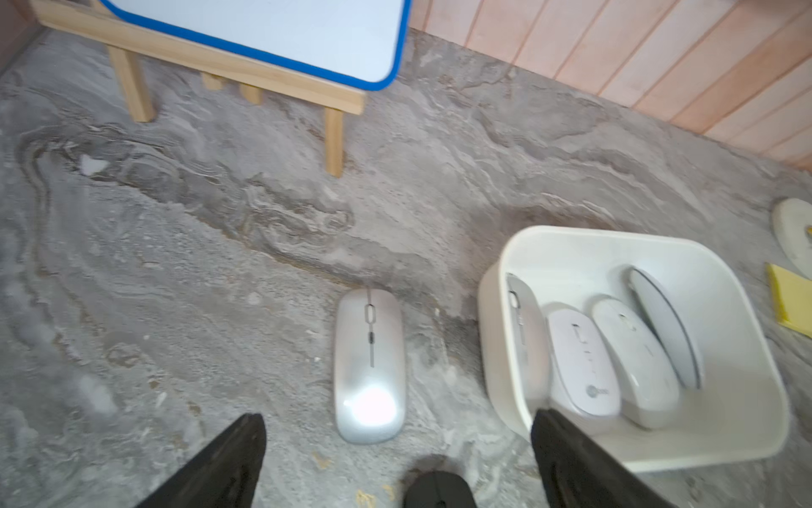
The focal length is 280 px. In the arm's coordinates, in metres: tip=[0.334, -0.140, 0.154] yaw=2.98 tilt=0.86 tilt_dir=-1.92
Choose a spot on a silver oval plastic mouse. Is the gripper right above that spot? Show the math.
Silver oval plastic mouse: at (368, 365)
Going straight down, the gripper lands at: (365, 397)
Gap right in the image ≈ 0.002 m
Gap up in the image ≈ 0.020 m
Image right, in the arm's axes = (cos(yaw), sin(yaw)) = (cos(2.98), sin(2.98)) = (-0.987, 0.161)
Image up, in the arm's axes = (-sin(yaw), cos(yaw)) = (-0.161, -0.987)
Move = gap right × image right + gap up × image up = 0.002 × (-0.987, 0.161) + 0.020 × (-0.161, -0.987) = (-0.005, -0.019) m
Target = tip + move = (0.334, -0.140) + (-0.005, -0.019) = (0.329, -0.159) m
Distance to move = √((-0.005)² + (-0.019)²) = 0.01965 m
Lined up (within 0.02 m)? 0.01965 < 0.02, so yes
